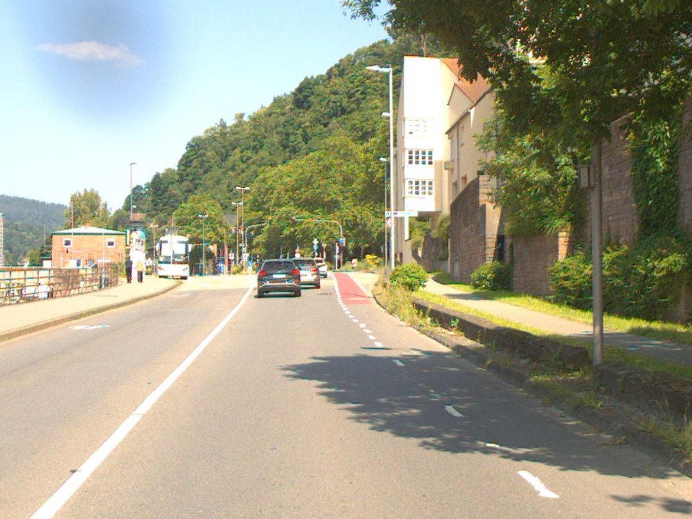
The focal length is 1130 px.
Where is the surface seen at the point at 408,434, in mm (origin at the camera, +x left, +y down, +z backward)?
(-561, 1494, -10140)

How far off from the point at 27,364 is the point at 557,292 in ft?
61.3

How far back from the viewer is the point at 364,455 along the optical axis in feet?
29.1

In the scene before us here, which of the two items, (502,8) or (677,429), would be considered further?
(502,8)

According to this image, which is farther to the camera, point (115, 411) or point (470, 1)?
point (470, 1)

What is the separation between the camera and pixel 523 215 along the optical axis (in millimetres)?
33695

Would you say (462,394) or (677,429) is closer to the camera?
(677,429)

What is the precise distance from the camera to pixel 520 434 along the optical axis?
10.1 meters

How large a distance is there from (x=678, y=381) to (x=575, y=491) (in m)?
3.39

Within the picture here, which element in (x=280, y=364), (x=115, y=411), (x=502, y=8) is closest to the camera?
(x=115, y=411)

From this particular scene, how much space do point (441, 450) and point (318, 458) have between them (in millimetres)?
1054

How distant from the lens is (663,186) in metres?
25.1

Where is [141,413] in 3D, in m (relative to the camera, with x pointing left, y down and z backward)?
(2.08, 1.49, -11.42)

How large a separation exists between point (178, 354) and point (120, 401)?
594 cm

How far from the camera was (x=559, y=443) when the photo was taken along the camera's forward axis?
9.53m

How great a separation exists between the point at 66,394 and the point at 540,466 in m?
6.65

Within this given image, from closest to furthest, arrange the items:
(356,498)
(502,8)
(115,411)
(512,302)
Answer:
(356,498)
(115,411)
(502,8)
(512,302)

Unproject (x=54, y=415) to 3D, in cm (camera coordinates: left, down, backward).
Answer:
(303, 154, -1161)

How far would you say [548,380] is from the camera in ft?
44.5

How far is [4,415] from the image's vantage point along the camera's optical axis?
11434 millimetres

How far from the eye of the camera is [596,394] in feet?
38.5

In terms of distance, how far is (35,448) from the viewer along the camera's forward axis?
935 centimetres

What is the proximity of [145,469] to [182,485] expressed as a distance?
1.91 feet
